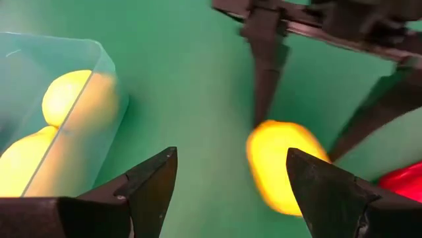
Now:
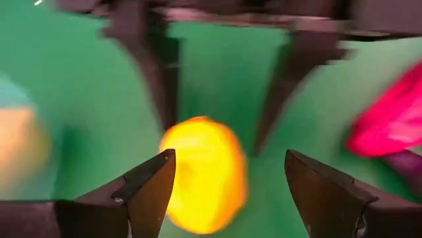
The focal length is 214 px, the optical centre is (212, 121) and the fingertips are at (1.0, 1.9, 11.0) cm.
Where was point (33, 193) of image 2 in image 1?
[88, 156]
